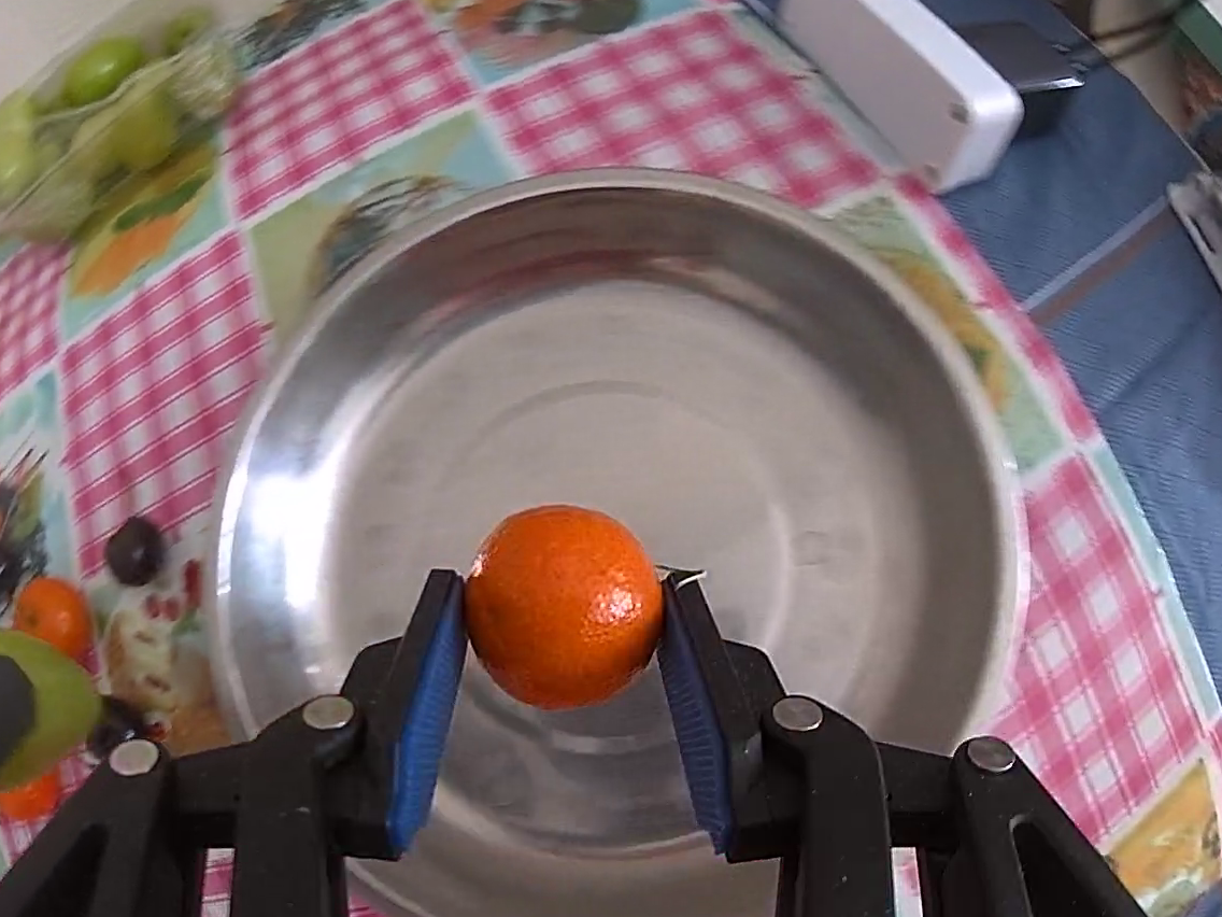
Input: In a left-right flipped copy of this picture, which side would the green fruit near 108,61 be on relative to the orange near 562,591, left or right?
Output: right
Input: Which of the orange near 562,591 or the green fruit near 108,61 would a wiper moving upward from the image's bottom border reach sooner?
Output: the orange
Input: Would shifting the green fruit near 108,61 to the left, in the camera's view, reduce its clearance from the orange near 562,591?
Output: no
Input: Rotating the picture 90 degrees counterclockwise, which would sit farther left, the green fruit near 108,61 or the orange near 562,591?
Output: the green fruit
